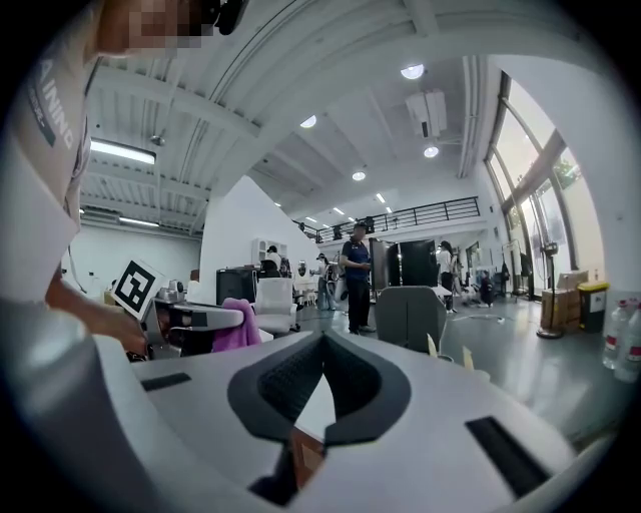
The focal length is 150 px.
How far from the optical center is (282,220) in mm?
4627

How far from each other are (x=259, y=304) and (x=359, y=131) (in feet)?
18.99

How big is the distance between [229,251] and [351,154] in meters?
5.63

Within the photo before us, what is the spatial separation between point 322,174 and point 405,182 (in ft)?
12.35

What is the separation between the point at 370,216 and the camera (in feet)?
23.12

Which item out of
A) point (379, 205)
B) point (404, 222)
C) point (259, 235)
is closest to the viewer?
point (259, 235)

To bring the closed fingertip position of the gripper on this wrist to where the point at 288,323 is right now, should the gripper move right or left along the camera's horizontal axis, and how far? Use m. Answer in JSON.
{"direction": "left", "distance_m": 0.371}

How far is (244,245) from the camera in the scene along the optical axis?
3483 millimetres

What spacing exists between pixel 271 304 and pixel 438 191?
22.308 feet

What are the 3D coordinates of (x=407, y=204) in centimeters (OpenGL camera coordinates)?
(348.8, 220.5, -580.2)

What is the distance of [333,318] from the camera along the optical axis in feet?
10.65

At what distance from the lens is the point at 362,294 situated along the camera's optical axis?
2.06 meters

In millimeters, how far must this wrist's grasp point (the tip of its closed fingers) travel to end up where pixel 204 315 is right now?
175

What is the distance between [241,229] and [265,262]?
198.6 centimetres

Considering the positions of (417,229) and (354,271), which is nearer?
(354,271)

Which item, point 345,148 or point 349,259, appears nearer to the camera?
point 349,259

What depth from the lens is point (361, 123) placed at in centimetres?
387.2

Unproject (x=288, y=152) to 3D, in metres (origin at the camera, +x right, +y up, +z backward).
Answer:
(-1.427, 4.079, -5.167)

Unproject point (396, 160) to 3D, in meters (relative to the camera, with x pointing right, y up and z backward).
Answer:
(2.987, 4.045, -5.410)

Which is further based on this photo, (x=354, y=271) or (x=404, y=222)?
(x=404, y=222)

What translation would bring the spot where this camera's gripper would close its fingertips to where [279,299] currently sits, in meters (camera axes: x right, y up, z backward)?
(-0.538, -0.459, -1.632)

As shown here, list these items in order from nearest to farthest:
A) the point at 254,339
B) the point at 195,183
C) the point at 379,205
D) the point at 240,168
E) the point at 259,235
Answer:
the point at 254,339 < the point at 240,168 < the point at 195,183 < the point at 259,235 < the point at 379,205

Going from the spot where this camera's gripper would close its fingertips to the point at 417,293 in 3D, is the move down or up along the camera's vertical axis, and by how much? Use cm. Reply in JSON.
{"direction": "down", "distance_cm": 15.0}

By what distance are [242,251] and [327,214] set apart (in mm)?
5517

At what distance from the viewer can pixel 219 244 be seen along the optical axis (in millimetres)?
2404

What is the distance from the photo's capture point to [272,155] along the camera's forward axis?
16.975ft

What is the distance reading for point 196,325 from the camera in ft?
0.53
